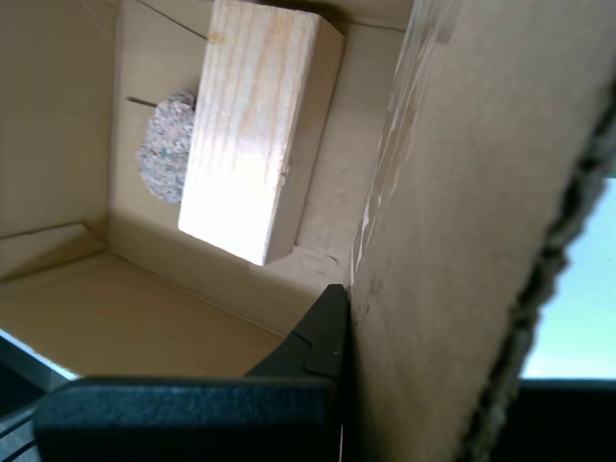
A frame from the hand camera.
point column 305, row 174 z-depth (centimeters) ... 21
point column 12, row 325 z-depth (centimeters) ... 21
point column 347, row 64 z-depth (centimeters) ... 20
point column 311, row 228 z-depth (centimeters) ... 23
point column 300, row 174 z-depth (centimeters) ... 21
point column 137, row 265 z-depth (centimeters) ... 30
